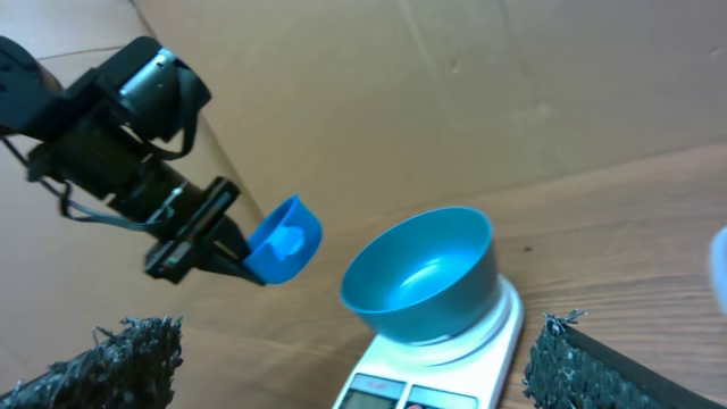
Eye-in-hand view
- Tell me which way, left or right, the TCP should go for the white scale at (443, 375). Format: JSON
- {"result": "right"}
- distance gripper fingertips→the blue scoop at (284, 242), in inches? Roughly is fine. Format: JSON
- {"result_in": 10}
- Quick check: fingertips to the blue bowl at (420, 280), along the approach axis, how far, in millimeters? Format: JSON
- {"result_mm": 286}
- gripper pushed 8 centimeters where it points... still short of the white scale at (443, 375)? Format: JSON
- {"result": true}
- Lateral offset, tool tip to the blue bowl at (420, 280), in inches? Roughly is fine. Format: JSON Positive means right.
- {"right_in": 3}
